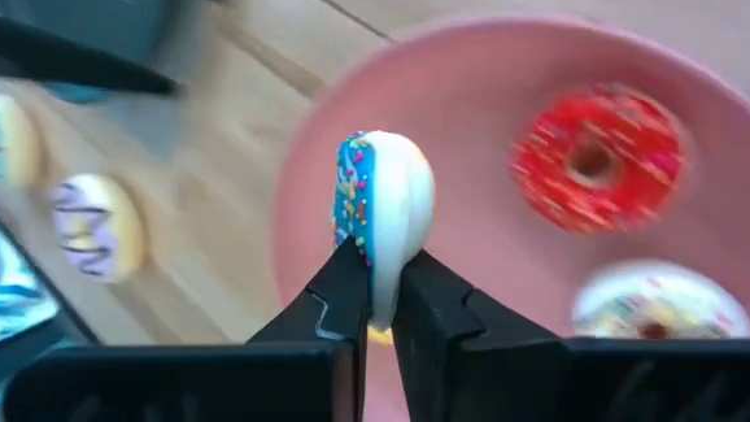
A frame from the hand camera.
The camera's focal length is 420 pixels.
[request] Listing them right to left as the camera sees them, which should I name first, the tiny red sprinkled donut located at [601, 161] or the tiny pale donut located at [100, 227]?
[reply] the tiny red sprinkled donut
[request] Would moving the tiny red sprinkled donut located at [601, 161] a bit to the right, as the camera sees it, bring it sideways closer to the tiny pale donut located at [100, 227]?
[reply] no
